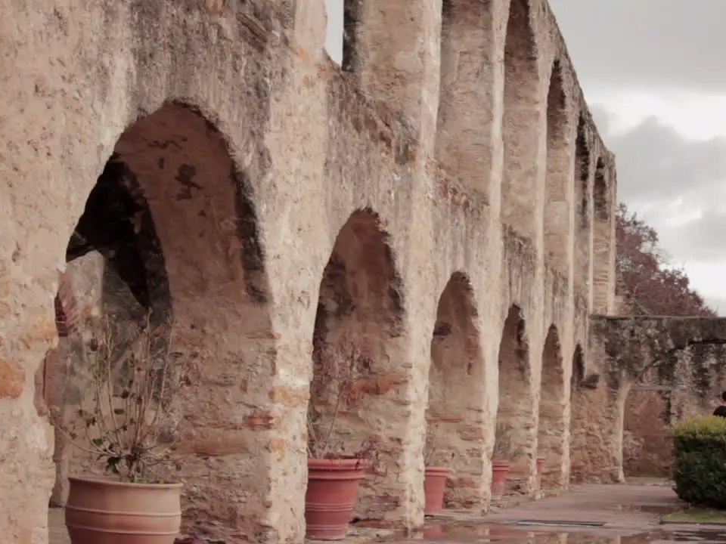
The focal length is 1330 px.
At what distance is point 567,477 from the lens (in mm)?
18549

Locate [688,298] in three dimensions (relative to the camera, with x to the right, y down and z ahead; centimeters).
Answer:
(941, 75, 3820)

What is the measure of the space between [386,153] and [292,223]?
1.98 meters

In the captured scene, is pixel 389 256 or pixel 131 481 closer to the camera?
pixel 131 481

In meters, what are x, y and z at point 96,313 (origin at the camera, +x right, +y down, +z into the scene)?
(-2.60, 0.40, 13.05)

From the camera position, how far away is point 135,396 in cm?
683

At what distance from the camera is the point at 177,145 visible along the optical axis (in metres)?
7.22

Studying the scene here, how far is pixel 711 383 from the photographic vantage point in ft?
82.1

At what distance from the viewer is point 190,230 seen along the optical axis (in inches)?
301

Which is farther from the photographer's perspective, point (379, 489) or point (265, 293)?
point (379, 489)

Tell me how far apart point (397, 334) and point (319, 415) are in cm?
87

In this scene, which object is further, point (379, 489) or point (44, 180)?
point (379, 489)

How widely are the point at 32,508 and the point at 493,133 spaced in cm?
888

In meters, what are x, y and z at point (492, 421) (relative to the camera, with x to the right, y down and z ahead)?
(1.28, 1.48, 13.08)

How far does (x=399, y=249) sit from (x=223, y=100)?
3.34 meters

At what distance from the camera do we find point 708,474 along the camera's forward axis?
533 inches

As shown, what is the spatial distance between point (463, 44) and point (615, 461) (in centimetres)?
980

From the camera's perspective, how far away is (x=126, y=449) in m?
6.79

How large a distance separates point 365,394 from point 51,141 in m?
5.20

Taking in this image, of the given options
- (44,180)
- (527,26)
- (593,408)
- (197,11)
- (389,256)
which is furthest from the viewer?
(593,408)

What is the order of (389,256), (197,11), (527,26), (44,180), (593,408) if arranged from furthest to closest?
(593,408)
(527,26)
(389,256)
(197,11)
(44,180)

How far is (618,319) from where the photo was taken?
70.4 ft

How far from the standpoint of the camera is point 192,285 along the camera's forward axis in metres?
7.78
